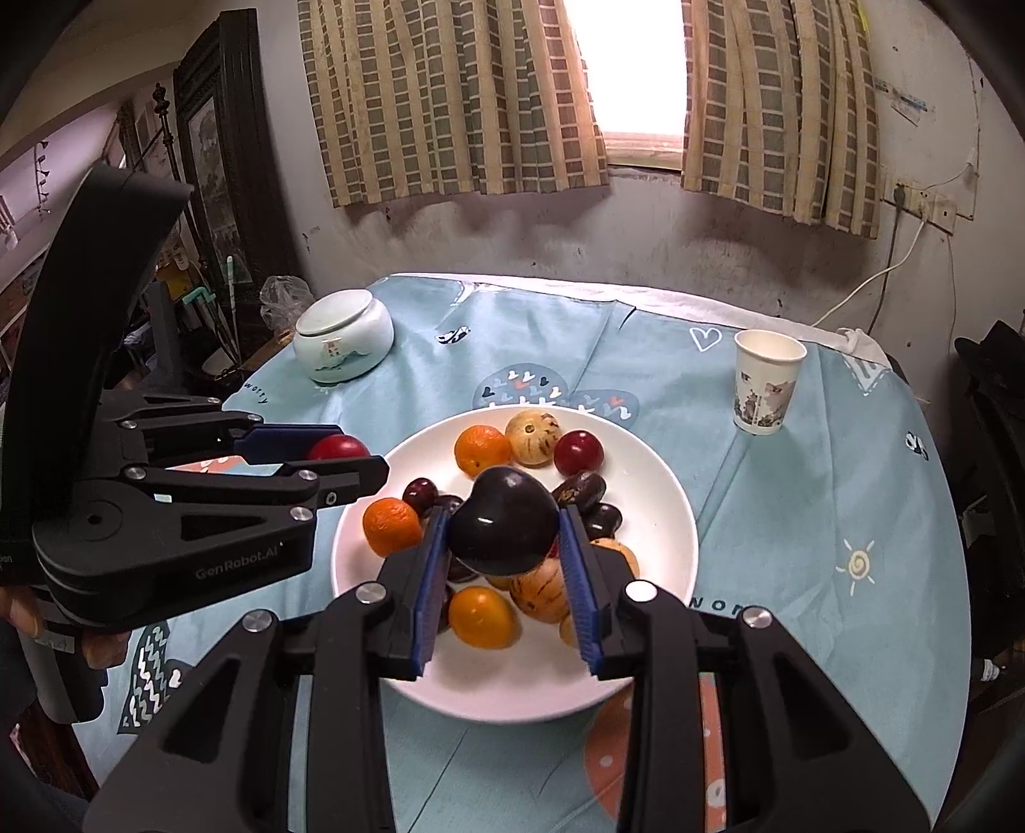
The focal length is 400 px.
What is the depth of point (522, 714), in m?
0.164
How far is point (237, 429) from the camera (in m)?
0.142
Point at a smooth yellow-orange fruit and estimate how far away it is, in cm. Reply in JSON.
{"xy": [482, 617], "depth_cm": 20.6}
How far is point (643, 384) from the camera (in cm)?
38.6
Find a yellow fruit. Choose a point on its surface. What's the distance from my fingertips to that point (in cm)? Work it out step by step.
Where the fingertips would meet: at (510, 527), depth ~ 12.9 cm
Yellow fruit: at (532, 432), depth ~ 31.6 cm
Ahead = object depth - fingertip depth = 31.6 - 12.9 = 18.7 cm
Right of the fingertips ~ 1.9 cm
Down from the fingertips ~ -2.6 cm
Total distance = sqrt(ahead**2 + right**2 + down**2) = sqrt(18.7**2 + 1.9**2 + (-2.6)**2) = 19.0 cm
